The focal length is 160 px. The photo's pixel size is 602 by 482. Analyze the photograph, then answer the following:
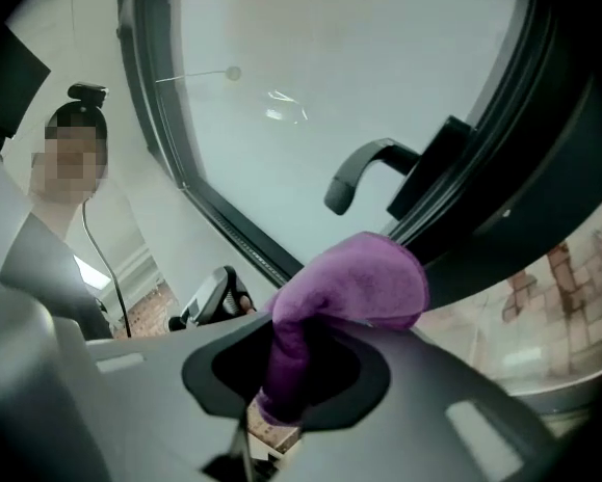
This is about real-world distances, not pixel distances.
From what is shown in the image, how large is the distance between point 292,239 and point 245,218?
213 millimetres

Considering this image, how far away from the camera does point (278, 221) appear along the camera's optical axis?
446 millimetres

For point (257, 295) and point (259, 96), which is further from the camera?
point (257, 295)

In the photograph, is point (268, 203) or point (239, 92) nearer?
point (239, 92)

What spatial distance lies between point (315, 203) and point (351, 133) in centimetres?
15.4

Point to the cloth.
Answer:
[356,280]

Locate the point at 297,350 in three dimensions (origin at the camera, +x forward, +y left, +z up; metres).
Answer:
(0.084, 0.001, -0.066)

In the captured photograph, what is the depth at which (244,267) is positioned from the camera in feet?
1.806

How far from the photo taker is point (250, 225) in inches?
21.15

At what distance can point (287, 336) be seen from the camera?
0.284ft

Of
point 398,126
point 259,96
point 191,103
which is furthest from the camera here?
point 191,103

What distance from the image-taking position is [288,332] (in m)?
0.087

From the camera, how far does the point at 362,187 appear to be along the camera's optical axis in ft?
0.783

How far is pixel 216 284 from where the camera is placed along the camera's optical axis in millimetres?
173

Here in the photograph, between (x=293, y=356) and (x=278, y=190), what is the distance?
1.124 ft

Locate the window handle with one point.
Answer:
[355, 169]

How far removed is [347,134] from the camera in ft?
0.641

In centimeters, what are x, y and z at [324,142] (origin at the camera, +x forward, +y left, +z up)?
(22.4, -4.0, 15.6)

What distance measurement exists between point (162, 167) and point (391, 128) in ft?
4.004
